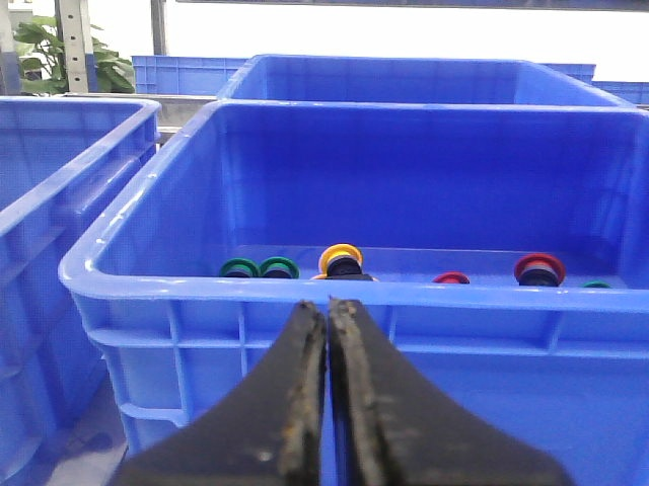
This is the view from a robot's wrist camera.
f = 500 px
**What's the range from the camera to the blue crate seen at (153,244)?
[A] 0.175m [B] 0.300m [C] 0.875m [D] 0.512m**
B

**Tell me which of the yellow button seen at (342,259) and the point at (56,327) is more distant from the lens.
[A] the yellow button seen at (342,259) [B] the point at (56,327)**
A

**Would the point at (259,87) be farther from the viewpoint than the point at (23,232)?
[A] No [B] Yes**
B

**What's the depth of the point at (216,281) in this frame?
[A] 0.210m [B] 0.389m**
A

